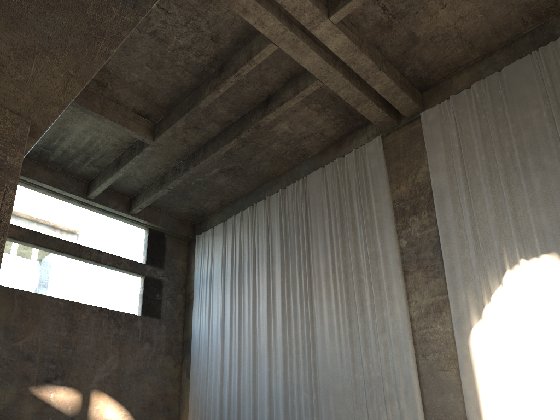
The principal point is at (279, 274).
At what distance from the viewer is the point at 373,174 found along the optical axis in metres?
11.8

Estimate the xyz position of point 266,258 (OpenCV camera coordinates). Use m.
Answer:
(-0.40, -0.46, 13.88)

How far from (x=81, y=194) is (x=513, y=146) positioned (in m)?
11.8

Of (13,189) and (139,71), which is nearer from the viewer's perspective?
(13,189)

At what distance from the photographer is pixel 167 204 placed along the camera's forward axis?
1617cm

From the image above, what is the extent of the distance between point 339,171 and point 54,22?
998 cm

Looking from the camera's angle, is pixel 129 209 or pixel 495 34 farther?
pixel 129 209

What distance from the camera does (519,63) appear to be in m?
9.82

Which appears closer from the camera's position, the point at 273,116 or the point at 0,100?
the point at 0,100

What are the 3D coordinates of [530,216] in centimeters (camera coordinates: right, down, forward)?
(463, -109, 890)

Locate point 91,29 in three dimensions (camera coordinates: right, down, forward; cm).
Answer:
(-130, -169, 331)

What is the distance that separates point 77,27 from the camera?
130 inches

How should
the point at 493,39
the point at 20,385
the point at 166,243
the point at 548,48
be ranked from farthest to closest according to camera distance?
1. the point at 166,243
2. the point at 20,385
3. the point at 493,39
4. the point at 548,48

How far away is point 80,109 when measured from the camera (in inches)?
437

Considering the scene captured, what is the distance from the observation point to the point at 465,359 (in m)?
9.06

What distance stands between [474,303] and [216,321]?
8.00 metres

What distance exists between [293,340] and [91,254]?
690 cm

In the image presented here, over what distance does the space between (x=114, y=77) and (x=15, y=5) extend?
8.52 metres

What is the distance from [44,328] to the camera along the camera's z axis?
13.0m

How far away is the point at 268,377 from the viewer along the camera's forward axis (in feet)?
41.3

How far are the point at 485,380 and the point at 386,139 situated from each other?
20.8 feet

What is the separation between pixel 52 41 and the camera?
340 cm

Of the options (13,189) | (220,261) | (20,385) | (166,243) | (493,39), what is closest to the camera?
(13,189)
